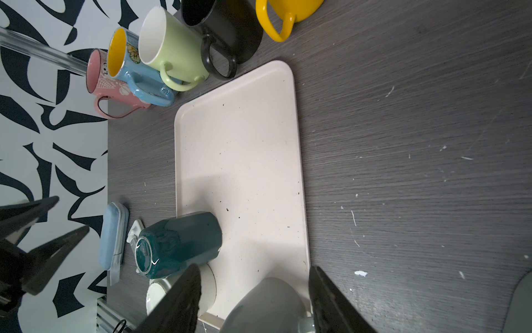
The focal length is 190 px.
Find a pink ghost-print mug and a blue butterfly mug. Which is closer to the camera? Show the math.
Pink ghost-print mug: at (108, 88), depth ≈ 39.3 cm
Blue butterfly mug: at (126, 68), depth ≈ 32.5 cm
Comparison: 32.5 < 39.3
Closer to the camera: blue butterfly mug
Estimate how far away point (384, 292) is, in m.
0.197
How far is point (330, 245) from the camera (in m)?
0.229
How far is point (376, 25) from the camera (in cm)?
21.3
